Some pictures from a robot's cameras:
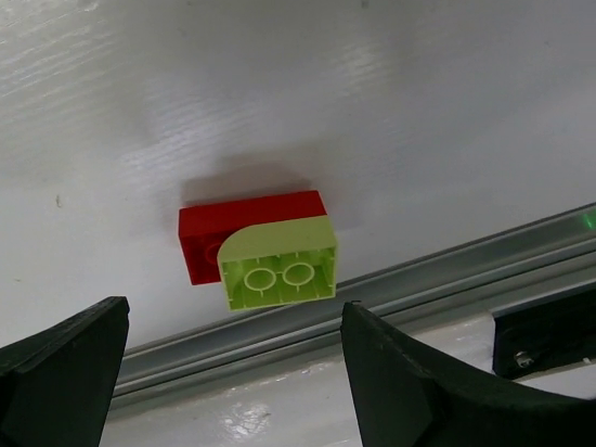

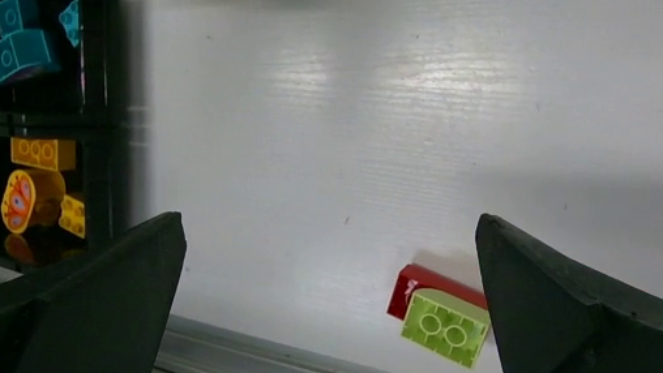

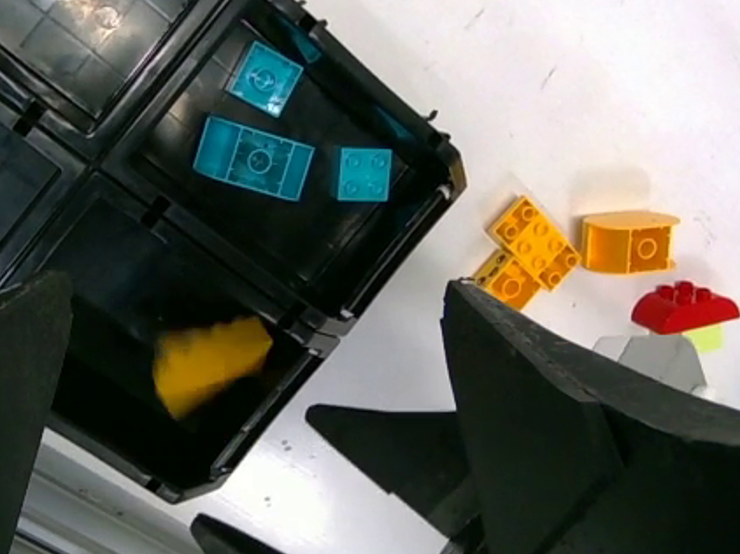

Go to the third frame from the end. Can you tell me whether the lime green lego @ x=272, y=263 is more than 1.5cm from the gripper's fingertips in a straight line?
yes

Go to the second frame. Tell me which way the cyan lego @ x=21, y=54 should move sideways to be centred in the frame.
right

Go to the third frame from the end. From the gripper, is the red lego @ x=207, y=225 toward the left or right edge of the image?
left

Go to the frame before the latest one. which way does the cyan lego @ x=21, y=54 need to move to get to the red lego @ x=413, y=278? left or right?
right

